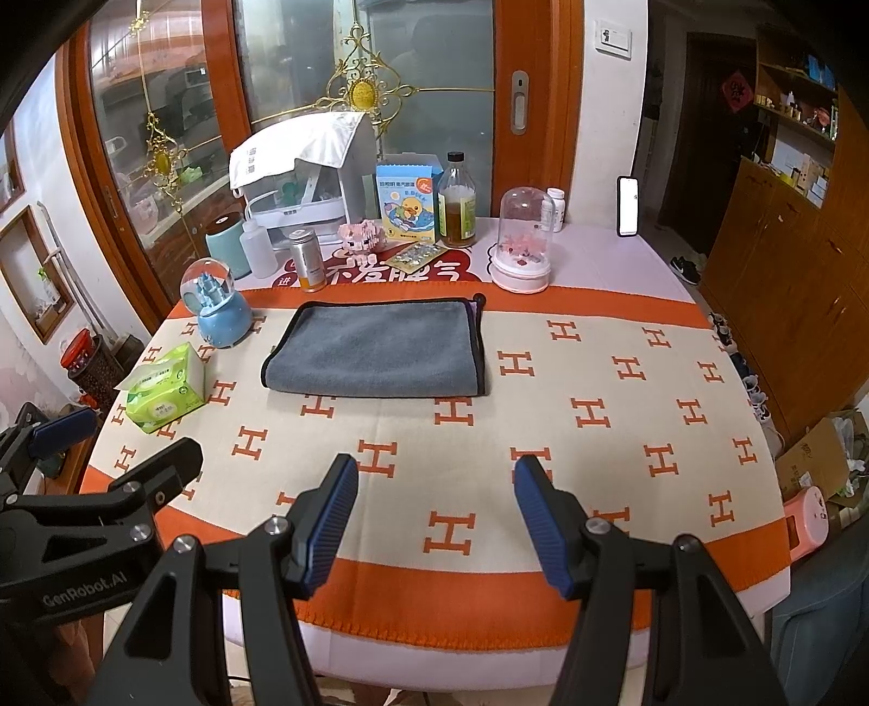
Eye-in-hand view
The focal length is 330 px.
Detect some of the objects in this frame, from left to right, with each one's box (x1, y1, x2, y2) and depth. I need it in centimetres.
green tissue pack: [116, 343, 205, 433]; 36.0 cm
glass dome: [180, 258, 236, 315]; 42.6 cm
blue snow globe: [180, 258, 253, 348]; 43.1 cm
teal cylindrical container: [205, 211, 251, 280]; 55.1 cm
gray towel: [261, 294, 485, 398]; 44.5 cm
silver can: [287, 228, 327, 292]; 51.1 cm
pink toy figurine: [338, 220, 386, 267]; 58.7 cm
blue cartoon box: [376, 153, 443, 243]; 57.1 cm
brown glass bottle: [438, 152, 476, 248]; 55.8 cm
glass dome: [492, 187, 555, 293]; 51.3 cm
white smartphone: [617, 177, 639, 237]; 64.5 cm

